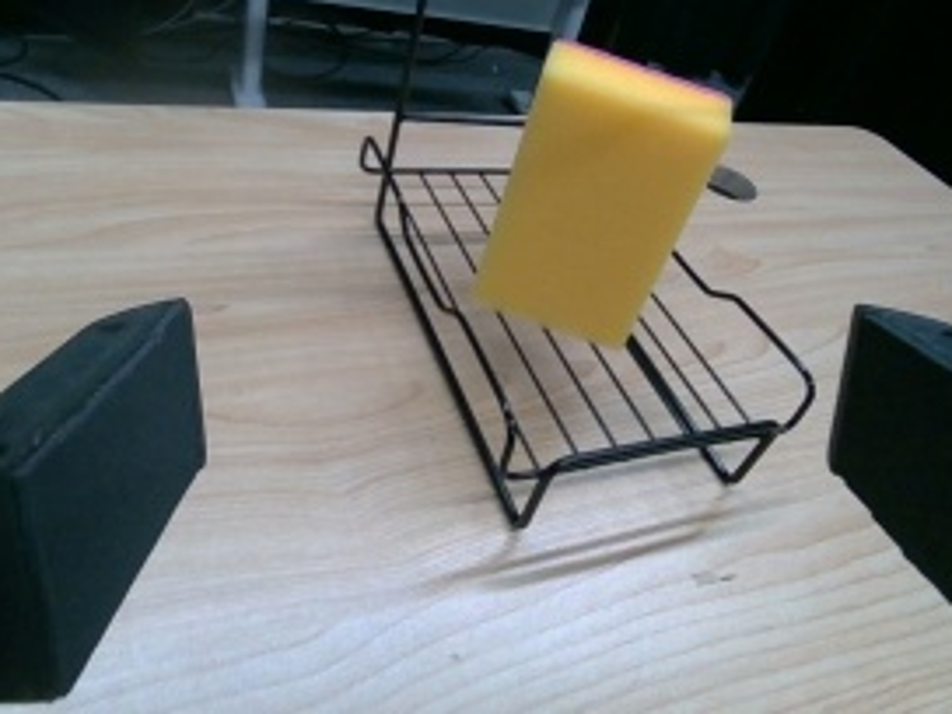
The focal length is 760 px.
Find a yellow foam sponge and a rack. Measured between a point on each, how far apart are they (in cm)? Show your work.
Yellow foam sponge: pixel (628, 127), depth ≈ 26.5 cm
Rack: pixel (575, 407), depth ≈ 34.5 cm
Difference across the image ≈ 11.0 cm
Depth difference = 34.5 - 26.5 = 8.0 cm
Distance = sqrt(difference across the image^2 + depth difference^2) = sqrt(11.0^2 + 8.0^2) = 13.6 cm
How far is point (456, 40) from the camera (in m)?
2.062
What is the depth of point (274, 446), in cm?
29.0
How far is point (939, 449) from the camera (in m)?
0.079
